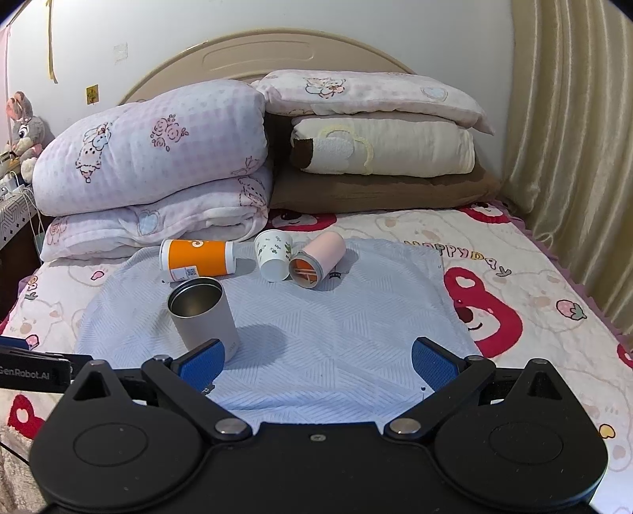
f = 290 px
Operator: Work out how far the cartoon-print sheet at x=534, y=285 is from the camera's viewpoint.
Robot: Roughly 51.5 cm from the viewpoint.
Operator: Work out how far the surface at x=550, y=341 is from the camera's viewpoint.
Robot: Roughly 39.3 cm from the viewpoint.
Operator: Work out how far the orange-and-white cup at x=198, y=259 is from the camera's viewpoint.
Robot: Roughly 49.5 cm from the viewpoint.
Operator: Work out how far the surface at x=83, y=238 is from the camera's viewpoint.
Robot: Roughly 54.7 cm from the viewpoint.
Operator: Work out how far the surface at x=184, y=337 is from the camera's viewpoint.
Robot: Roughly 33.6 cm from the viewpoint.
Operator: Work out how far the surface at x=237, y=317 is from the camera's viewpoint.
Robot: Roughly 45.1 cm from the viewpoint.
